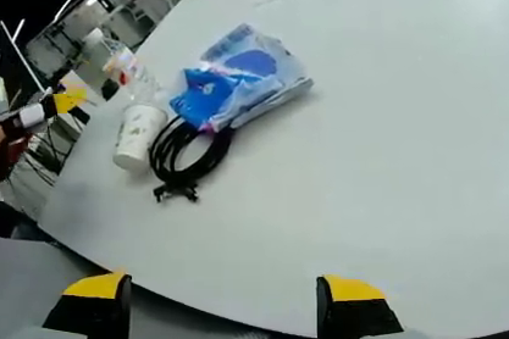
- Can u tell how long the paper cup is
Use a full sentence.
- The length of the paper cup is about 9 cm.
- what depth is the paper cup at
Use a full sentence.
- The photo places the paper cup at a depth of 33 cm.
